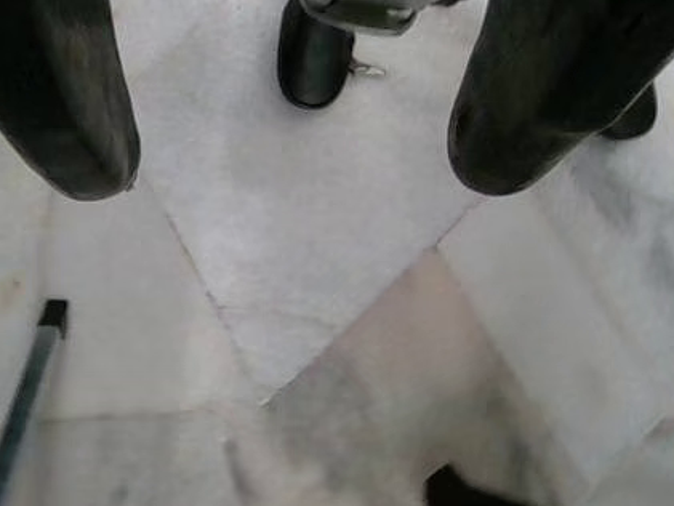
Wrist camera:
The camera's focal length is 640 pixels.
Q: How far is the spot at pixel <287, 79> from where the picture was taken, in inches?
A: Depth: 20.9in.
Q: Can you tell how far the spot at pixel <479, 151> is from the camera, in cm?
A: It's 9.6cm away.
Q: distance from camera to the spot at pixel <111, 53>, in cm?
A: Somewhere near 8.5cm.
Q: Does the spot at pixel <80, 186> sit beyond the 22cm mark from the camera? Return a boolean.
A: false
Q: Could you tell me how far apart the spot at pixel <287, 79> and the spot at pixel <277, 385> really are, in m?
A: The distance is about 0.271m.
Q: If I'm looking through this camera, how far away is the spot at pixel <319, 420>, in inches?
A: Its depth is about 23.2in.
